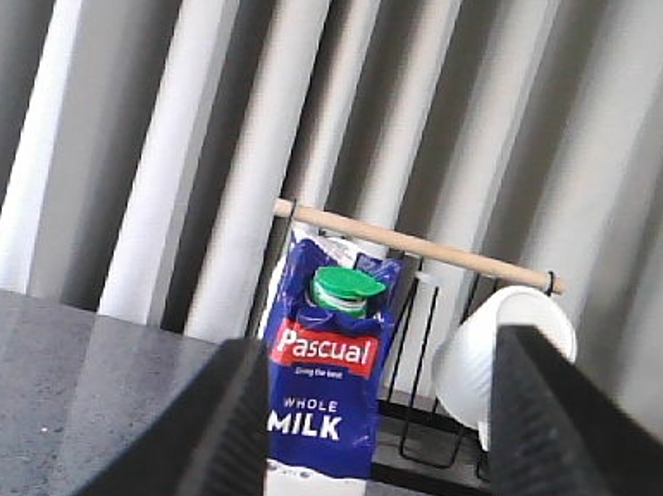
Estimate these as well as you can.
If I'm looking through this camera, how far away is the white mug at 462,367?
64.0 cm
